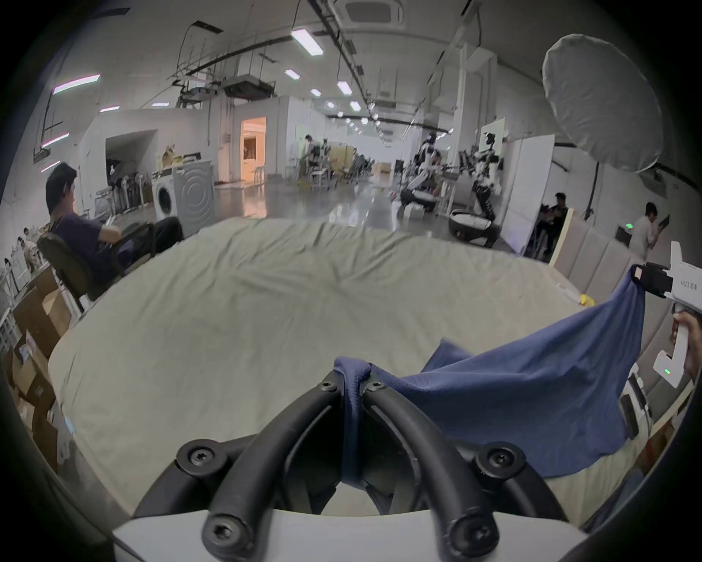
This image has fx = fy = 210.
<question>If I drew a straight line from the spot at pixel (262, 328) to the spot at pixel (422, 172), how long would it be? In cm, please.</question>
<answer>Around 400.3 cm.</answer>
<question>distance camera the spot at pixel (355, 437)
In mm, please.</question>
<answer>The depth is 82 mm.</answer>
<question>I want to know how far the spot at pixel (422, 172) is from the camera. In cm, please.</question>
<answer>That's 340.8 cm.</answer>
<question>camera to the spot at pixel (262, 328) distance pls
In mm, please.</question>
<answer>Somewhere near 378 mm.</answer>
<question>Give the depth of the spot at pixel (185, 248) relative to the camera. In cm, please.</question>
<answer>That's 64.6 cm.</answer>
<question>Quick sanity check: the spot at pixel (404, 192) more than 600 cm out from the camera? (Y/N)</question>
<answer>N</answer>
